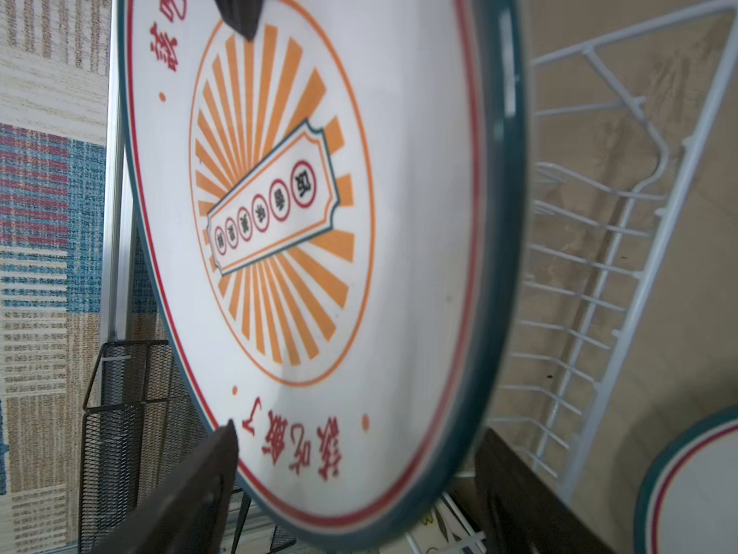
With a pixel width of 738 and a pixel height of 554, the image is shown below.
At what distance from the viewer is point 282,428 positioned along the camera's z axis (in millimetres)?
111

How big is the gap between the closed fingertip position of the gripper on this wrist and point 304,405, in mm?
20

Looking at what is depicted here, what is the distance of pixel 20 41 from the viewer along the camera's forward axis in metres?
0.307

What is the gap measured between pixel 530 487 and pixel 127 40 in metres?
0.217

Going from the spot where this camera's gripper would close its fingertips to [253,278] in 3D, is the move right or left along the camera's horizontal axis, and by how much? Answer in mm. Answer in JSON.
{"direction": "left", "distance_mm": 39}

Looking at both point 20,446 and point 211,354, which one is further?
point 20,446

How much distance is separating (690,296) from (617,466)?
0.121 m

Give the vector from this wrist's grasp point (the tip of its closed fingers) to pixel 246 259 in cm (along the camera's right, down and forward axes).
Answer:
(-4.2, -5.5, 2.4)

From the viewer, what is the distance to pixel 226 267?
0.135 meters

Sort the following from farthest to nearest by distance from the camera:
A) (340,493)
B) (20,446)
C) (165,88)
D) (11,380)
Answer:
1. (20,446)
2. (11,380)
3. (165,88)
4. (340,493)

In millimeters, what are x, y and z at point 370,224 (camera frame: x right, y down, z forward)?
(0, -11, 69)

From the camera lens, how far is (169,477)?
0.067 m

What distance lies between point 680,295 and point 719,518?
11.6cm

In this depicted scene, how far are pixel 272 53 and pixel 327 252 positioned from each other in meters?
0.055

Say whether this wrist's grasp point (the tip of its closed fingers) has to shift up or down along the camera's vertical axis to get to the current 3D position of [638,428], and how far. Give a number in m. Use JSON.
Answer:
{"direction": "down", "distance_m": 0.049}

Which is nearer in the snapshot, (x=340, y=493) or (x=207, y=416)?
(x=340, y=493)

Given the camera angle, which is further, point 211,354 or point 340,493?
point 211,354

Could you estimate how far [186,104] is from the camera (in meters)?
0.129

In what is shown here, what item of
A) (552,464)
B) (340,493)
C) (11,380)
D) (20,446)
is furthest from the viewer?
(20,446)

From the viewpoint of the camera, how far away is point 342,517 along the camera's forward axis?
0.078 m

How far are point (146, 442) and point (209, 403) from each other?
20.66 inches

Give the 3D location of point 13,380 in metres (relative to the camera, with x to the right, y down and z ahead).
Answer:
(-0.488, 0.133, 0.402)

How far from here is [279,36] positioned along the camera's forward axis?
0.080 metres

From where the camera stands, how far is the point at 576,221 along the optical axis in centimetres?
27.0

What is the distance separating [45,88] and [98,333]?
29.8cm

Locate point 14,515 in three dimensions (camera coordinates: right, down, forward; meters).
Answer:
(-0.546, 0.346, 0.458)

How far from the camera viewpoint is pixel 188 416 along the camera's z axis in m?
0.540
